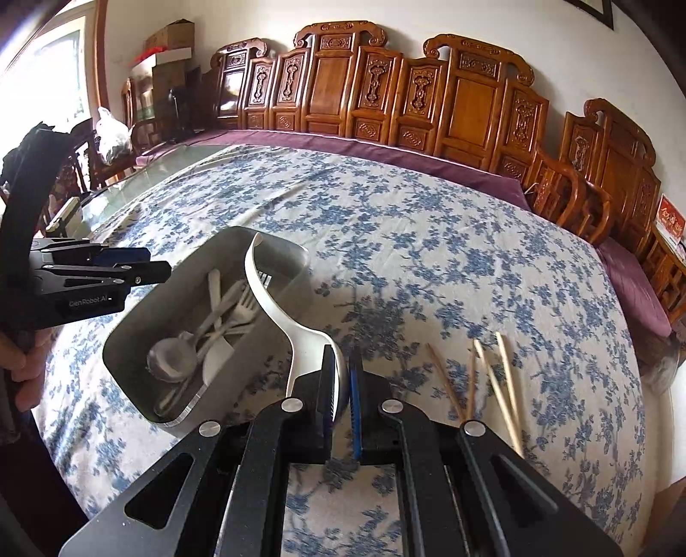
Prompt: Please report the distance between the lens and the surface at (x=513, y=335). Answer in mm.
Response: 254 millimeters

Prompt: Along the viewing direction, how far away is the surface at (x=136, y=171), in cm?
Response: 61.8 centimeters

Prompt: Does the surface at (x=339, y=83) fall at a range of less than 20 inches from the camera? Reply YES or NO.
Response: NO

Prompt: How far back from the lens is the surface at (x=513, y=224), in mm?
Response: 433 millimeters

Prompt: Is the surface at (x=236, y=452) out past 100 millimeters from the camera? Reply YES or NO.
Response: NO

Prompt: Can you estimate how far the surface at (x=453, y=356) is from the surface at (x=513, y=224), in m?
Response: 0.362 meters

